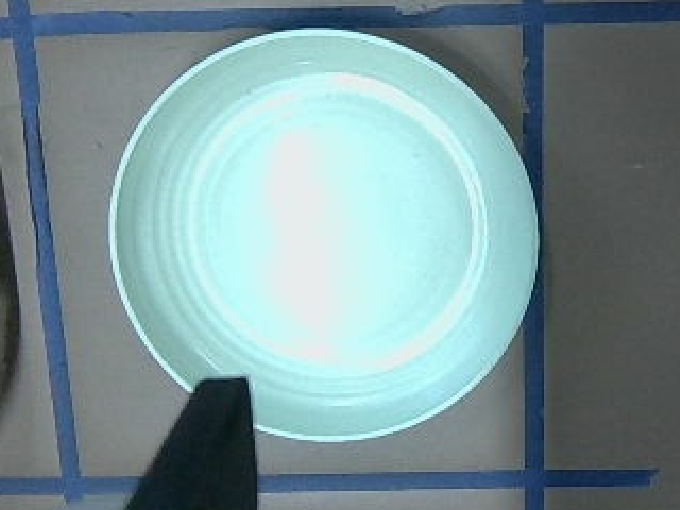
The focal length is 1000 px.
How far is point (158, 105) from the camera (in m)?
0.448
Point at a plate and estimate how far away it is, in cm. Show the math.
Location: (321, 226)
Edges: (137, 131), (512, 335)
Span in pixels = √((512 − 137)² + (335 − 131)²) = 427 px
True span ≈ 19.8 cm
Distance = focal length × true span / span in pixels = 1000 × 19.8 / 427 = 46.4 cm
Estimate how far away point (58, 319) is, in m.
0.495
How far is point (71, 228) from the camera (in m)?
0.485
